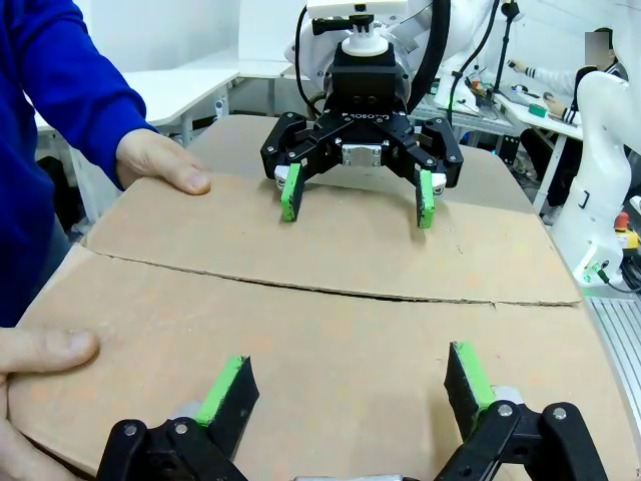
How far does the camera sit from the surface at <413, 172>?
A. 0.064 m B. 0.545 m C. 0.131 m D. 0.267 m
D.

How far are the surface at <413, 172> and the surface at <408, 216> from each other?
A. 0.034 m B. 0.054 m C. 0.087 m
A.

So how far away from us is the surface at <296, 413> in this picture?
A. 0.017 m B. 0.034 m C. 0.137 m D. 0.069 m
C.

